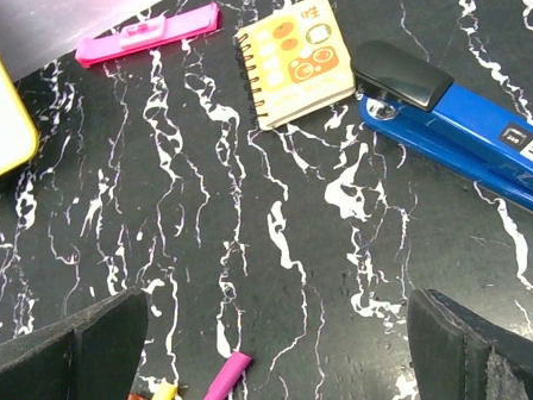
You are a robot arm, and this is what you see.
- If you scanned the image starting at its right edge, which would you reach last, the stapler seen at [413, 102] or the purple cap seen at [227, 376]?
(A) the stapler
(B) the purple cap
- (B) the purple cap
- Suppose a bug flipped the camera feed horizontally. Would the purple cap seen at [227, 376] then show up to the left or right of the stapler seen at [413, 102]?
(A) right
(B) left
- (A) right
